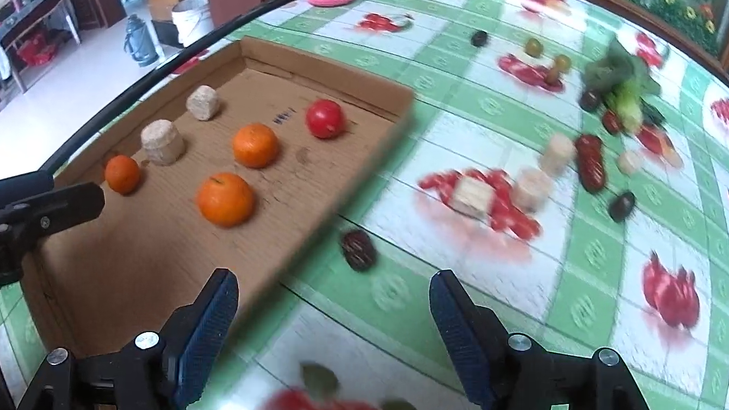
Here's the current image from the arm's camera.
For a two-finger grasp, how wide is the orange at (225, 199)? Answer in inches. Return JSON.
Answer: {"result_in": 1.4}
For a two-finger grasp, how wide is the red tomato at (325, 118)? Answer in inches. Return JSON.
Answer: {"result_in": 1.1}
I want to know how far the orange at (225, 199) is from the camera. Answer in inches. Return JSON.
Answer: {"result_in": 7.7}
